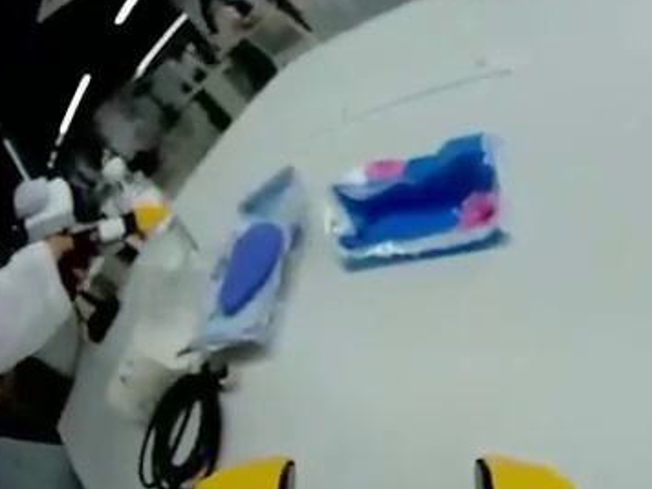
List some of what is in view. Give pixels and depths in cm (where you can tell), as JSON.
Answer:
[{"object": "coiled black cable", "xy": [182, 431]}, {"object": "blue-and-white packet", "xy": [248, 271], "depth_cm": 36.8}, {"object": "blue-and-pink packet", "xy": [420, 202], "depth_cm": 27.2}]

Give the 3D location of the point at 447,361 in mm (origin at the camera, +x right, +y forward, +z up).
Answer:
(64, 192, -62)

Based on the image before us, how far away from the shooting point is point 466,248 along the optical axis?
235 mm

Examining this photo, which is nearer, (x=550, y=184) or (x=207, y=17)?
(x=550, y=184)

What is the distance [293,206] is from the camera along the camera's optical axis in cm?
38.6

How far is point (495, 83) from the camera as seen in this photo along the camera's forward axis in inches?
13.59

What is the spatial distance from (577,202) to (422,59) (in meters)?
0.381

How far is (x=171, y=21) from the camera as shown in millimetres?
3638

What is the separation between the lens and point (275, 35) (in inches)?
103.01

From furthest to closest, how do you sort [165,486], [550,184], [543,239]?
[165,486], [550,184], [543,239]

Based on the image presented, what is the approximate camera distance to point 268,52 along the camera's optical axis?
274.5cm

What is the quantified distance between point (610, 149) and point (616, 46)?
0.176m

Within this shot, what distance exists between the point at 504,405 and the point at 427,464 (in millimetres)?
47

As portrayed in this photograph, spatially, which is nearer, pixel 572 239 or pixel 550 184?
pixel 572 239

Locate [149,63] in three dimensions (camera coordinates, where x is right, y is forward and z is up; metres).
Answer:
(-2.145, 3.931, 2.184)

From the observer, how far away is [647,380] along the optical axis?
117 millimetres

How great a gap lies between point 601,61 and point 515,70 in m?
0.094

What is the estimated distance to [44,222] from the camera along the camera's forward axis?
1.166ft
